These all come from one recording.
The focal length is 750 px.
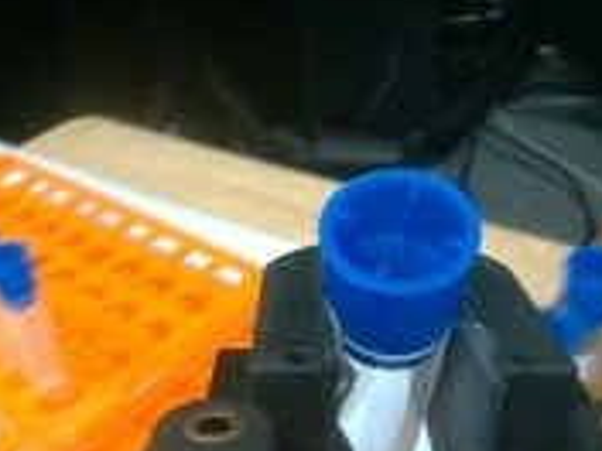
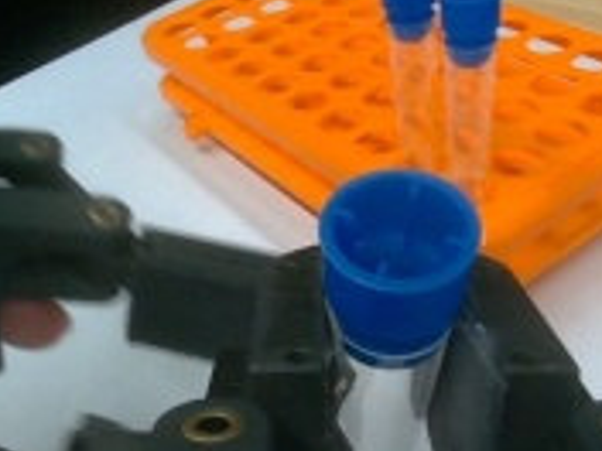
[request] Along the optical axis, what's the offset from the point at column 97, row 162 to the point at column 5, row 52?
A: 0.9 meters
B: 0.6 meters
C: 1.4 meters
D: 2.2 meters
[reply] B
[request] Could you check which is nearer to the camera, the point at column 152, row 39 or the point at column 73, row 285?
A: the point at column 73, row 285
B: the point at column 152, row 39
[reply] A
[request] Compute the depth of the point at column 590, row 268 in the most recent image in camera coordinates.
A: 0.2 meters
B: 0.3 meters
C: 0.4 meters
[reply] B
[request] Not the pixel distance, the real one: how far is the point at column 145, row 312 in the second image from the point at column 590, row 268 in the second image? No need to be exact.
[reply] 0.2 meters.
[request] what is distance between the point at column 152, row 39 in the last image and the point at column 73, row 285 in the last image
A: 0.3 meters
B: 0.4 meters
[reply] A
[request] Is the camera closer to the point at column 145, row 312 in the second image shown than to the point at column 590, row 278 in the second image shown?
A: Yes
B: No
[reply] A
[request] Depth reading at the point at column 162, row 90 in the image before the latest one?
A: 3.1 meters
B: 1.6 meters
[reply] B
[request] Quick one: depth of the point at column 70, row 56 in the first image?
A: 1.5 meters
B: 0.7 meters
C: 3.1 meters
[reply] A
